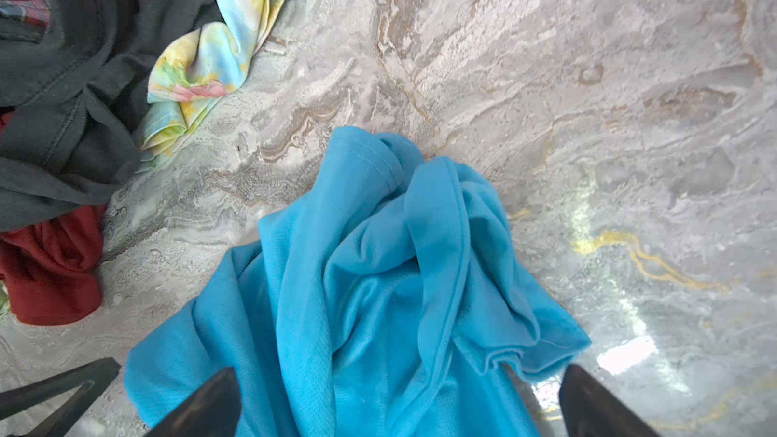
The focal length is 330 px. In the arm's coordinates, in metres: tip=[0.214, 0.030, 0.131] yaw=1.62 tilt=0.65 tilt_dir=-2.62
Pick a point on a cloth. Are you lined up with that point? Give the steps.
Cloth: at (367, 317)
Going straight down, the gripper lands at: (429, 334)
Gap right in the picture: about -0.035 m
Gap up in the picture: about 0.002 m
Picture right, in the arm's axes = (cos(yaw), sin(yaw)) = (cos(1.62), sin(1.62)) = (-0.049, 0.999)
Picture up, in the arm's axes = (-sin(yaw), cos(yaw)) = (-0.999, -0.049)
Move = gap right * picture right + gap up * picture up = -0.035 * (-0.049, 0.999) + 0.002 * (-0.999, -0.049) = (0.000, -0.035) m
New position = tip + move = (0.214, 0.030) + (0.000, -0.035) = (0.214, -0.005) m
Distance to move = sqrt(0.000^2 + (-0.035)^2) = 0.035 m
Lined up (within 0.02 m)? 0.035 >= 0.02, so no
